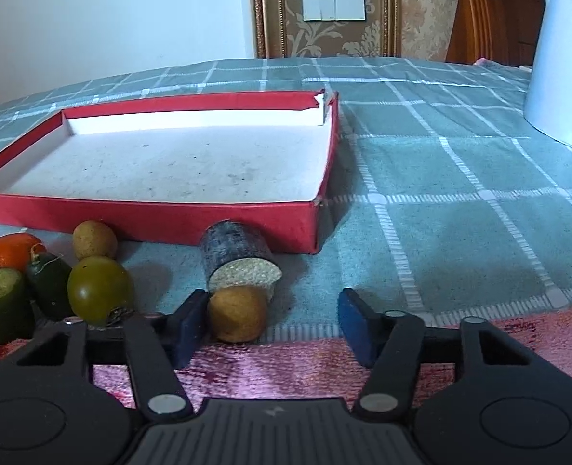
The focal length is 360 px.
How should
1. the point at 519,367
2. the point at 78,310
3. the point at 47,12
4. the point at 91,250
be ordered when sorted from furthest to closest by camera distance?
the point at 47,12
the point at 91,250
the point at 78,310
the point at 519,367

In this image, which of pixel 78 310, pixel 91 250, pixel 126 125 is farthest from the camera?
pixel 126 125

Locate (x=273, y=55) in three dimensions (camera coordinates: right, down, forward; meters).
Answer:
(-0.028, -0.430, 0.805)

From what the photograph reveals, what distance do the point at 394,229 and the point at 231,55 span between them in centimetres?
82.0

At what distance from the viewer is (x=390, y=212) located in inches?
8.99

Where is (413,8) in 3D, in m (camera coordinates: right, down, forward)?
(0.387, -0.658, 0.877)

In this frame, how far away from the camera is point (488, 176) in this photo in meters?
0.26

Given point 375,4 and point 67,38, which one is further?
point 375,4

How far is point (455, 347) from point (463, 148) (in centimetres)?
27.4

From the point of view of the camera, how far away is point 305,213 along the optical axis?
180 millimetres

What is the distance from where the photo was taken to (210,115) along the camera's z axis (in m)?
0.34

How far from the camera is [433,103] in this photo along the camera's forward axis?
15.90 inches

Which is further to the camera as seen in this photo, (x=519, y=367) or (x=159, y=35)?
(x=159, y=35)

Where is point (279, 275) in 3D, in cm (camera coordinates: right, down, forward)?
(-0.3, 1.9, 16.1)

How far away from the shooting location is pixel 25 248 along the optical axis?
0.540ft

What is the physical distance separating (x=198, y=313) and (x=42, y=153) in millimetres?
328

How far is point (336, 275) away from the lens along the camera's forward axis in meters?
0.19

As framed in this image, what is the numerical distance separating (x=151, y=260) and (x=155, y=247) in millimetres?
11

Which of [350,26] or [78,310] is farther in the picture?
[350,26]

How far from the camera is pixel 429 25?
91.8 cm

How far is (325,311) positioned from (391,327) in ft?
0.24

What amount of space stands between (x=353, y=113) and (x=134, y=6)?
0.70 meters

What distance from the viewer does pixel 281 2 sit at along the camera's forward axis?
0.73 metres
